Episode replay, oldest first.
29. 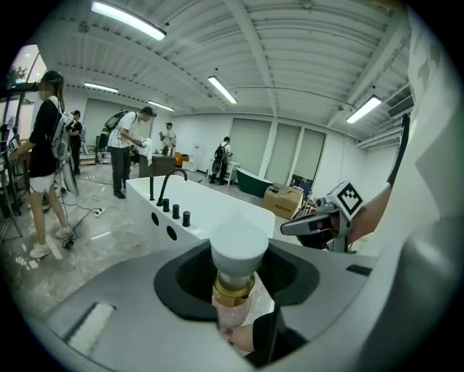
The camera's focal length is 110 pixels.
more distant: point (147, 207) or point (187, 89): Point (187, 89)
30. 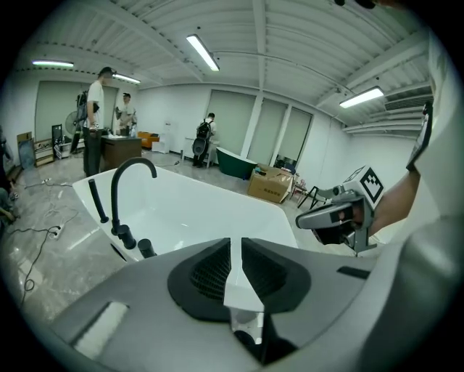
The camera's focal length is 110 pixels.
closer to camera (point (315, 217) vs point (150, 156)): Point (315, 217)
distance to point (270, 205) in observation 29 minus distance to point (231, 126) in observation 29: -1.71 m
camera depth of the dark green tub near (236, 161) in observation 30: 2.99 m
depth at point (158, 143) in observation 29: 4.85 m
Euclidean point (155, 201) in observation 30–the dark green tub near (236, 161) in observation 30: 2.34 m
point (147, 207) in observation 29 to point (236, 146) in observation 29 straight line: 3.94 m
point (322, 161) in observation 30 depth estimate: 2.91 m
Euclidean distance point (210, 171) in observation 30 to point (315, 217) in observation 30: 3.06 m
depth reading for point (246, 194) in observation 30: 2.35 m
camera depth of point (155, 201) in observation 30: 0.98 m
